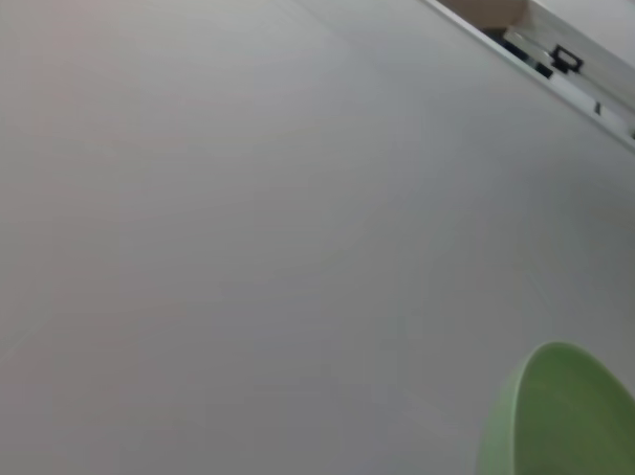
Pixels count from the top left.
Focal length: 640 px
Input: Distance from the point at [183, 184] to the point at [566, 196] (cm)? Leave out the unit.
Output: 37.5
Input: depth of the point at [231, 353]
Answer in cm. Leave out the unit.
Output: 32.4
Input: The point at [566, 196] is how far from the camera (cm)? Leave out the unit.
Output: 59.9
